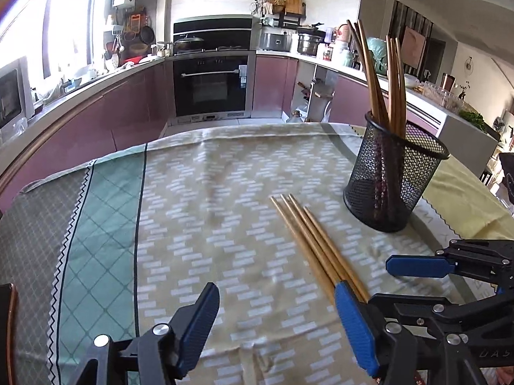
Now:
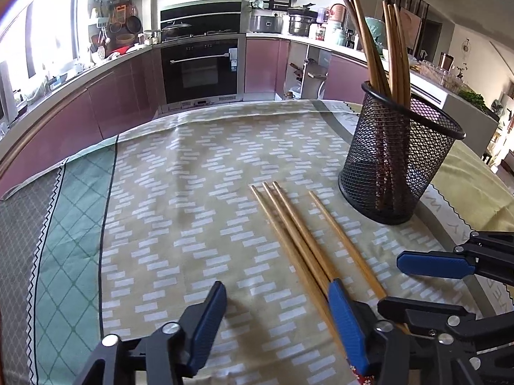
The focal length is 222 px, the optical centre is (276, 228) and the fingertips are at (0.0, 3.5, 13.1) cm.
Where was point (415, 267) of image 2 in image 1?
[402, 268]
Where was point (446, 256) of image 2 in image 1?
[430, 258]
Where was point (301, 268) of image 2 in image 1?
[313, 262]
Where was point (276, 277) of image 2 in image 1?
[293, 269]
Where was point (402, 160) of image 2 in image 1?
[397, 179]
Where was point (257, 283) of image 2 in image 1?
[278, 273]
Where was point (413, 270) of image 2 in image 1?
[401, 270]
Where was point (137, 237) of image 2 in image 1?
[172, 233]
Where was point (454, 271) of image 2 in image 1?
[437, 270]
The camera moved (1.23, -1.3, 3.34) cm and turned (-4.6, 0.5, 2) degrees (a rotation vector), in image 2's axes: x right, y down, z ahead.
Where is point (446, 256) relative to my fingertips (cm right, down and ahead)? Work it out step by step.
Match in image 1: (430, 258)
Lens distortion: too large to triangulate
Depth ≈ 11.5 cm
Right of the camera ≈ 11.3 cm
Down from the camera ≈ 1.9 cm
Offset = (right, down, depth) - fingertips = (11.3, 1.9, 11.5) - (0.0, 3.5, 13.1) = (11.3, -1.6, -1.6) cm
Is that point where the fingertips would close? no
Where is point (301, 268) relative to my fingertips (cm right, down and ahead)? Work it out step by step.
Match in image 1: (313, 262)
Lens distortion: small
With the camera's turn undone = (313, 262) rotated by (4.6, -0.5, -2) degrees = (312, 243)
Shift in y = 243 - 268 = -25 px
Pixels from centre = 243 - 228 = 15 px
Depth = (focal length × move down - pixels from centre × move ahead) / shift = (222 × (-1.3) - 15 × 3.34) / (-25) = (-288.6 - 50.1) / (-25) = -338.7 / (-25) = 13.5 cm
Right of the camera = (x - centre x) × depth / focal length = (301 - 276) × 13.5 / 222 = 1.5 cm
Down from the camera = (y - centre y) × depth / focal length = (268 - 228) × 13.5 / 222 = 2.4 cm
Offset = (right, down, depth) - fingertips = (1.5, 2.4, 13.5) - (0.0, 3.5, 13.1) = (1.5, -1.1, 0.4) cm
Is that point where the fingertips would close? maybe
